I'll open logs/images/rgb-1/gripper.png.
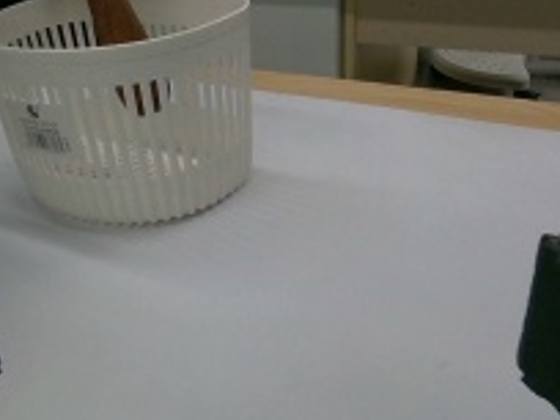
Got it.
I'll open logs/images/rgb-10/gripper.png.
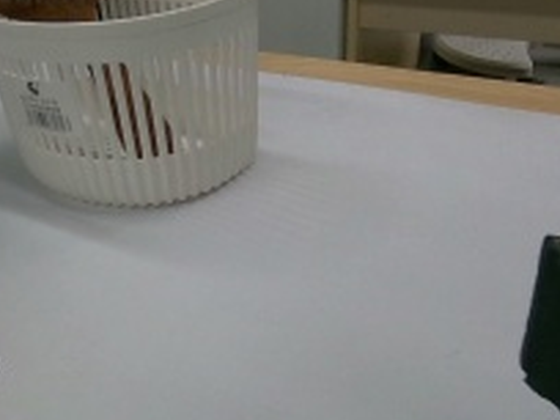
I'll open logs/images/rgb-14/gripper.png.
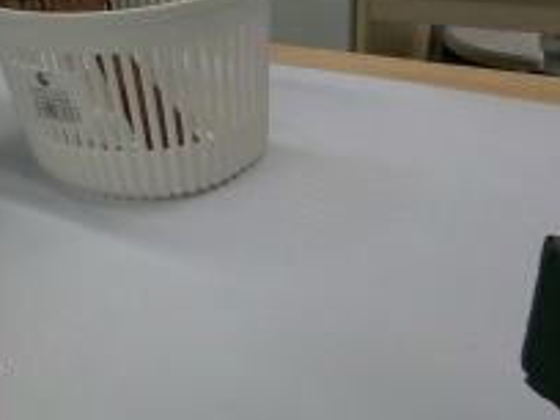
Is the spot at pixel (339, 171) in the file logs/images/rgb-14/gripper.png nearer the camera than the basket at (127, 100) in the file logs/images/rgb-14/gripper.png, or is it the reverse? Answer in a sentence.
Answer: I'd say the basket at (127, 100) in the file logs/images/rgb-14/gripper.png.
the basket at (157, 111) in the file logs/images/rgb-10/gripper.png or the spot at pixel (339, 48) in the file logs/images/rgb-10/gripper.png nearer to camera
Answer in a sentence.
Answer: The basket at (157, 111) in the file logs/images/rgb-10/gripper.png is the nearer one.
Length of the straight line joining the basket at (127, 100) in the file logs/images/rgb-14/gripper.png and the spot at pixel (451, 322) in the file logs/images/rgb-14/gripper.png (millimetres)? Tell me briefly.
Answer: Close to 170 mm.
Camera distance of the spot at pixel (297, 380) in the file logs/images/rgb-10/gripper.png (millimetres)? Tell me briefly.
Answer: 217 mm or so.
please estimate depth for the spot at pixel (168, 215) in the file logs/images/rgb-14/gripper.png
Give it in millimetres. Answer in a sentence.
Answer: The camera is 300 mm from the spot at pixel (168, 215) in the file logs/images/rgb-14/gripper.png.
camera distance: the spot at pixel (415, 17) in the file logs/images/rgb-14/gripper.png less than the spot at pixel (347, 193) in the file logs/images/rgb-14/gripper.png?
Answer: No.
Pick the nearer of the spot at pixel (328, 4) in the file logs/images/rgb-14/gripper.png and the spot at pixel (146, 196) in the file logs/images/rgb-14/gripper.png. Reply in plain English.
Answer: Going with the spot at pixel (146, 196) in the file logs/images/rgb-14/gripper.png.
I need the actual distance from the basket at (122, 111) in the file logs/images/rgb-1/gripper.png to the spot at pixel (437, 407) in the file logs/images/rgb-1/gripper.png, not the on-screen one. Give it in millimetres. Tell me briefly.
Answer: About 187 mm, straight-line.
